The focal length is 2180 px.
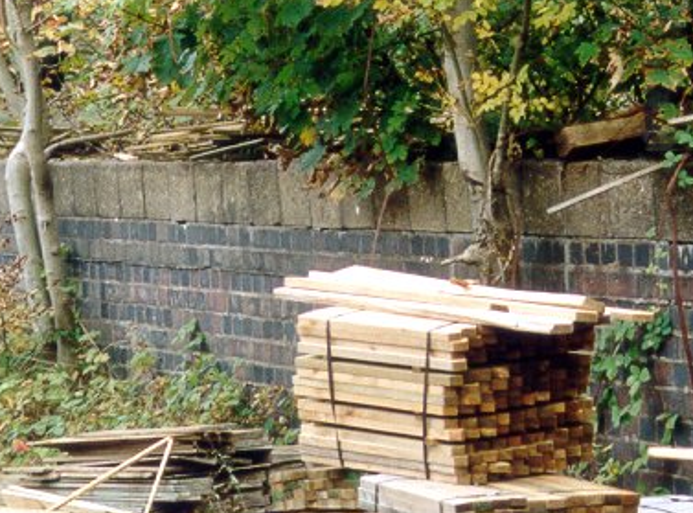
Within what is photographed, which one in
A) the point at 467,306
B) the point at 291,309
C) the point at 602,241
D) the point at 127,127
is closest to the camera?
the point at 467,306

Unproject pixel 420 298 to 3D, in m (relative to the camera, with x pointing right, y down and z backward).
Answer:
(0.30, 0.17, -8.92)

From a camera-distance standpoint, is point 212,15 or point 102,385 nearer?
point 212,15

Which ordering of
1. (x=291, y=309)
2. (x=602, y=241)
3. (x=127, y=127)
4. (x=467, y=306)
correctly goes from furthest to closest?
1. (x=127, y=127)
2. (x=291, y=309)
3. (x=602, y=241)
4. (x=467, y=306)

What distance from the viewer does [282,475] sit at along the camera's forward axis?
957cm

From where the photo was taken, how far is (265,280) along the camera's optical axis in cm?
1294

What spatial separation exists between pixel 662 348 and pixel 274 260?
344 centimetres

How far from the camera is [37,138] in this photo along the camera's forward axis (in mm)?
15100

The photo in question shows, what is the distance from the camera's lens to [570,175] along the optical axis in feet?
34.4

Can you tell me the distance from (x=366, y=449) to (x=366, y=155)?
3.08 m

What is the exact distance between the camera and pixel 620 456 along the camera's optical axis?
1027cm

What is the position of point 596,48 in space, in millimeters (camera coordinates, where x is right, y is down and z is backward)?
(1211, -1006, -10531)

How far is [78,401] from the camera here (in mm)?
13831

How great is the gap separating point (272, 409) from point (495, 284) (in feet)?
7.64

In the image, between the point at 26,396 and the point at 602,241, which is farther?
the point at 26,396

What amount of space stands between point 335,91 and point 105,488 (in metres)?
2.42

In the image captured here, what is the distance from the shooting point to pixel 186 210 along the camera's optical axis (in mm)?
13694

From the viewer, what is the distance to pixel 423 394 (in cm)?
848

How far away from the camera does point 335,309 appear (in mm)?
9337

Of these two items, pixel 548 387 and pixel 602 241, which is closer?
pixel 548 387

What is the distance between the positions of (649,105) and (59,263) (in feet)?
19.2

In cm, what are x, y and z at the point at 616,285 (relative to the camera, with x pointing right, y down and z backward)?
(128, 14, -1028)

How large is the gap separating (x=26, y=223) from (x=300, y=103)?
161 inches
